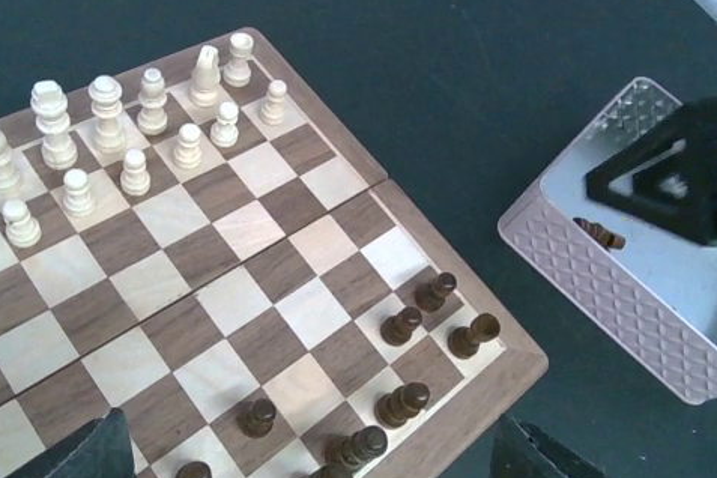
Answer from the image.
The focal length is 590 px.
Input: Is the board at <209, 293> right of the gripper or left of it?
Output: left
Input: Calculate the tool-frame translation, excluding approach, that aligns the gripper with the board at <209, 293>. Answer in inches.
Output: left 2.1; down 3.1
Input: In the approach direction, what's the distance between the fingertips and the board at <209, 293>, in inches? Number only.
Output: 7.4
